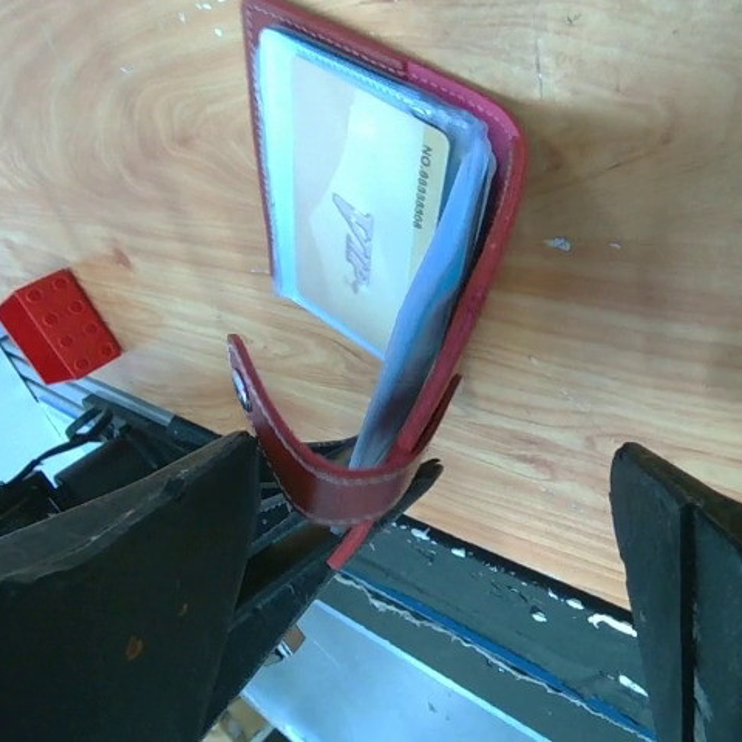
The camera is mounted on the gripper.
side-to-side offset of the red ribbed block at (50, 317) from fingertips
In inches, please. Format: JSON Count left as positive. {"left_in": 9.7}
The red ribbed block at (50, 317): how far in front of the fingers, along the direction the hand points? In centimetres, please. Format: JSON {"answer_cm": 19.8}
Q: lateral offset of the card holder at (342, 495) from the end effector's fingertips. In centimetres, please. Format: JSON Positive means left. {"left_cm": 2.0}
